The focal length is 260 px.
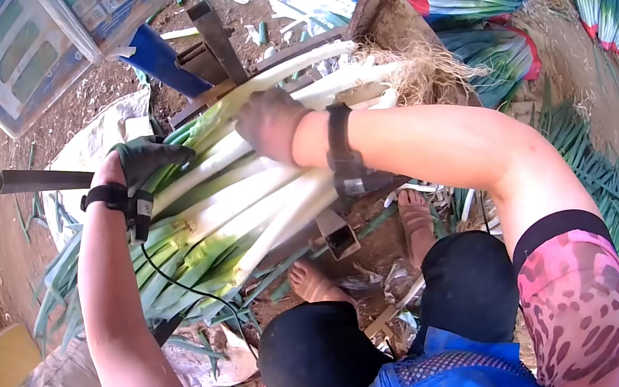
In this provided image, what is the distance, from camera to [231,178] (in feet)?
1.25

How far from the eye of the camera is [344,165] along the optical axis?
26.6 cm

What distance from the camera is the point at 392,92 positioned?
0.36m

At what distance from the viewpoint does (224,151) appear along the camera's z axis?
0.38 meters

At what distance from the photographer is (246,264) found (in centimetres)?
34.1

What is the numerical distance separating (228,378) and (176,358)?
0.23 m

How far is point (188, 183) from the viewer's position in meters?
0.35

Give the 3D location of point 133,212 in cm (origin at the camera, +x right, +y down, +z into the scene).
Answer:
(-22.4, 1.8, 27.9)

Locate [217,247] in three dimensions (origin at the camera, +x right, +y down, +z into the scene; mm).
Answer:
(-130, 73, 346)

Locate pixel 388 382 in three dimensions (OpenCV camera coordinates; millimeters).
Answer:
(84, 196, 213)

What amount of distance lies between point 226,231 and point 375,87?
0.33 meters

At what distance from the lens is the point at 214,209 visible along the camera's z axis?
13.76 inches

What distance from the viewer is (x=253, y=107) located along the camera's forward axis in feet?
1.07

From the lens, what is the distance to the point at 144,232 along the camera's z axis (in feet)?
0.94
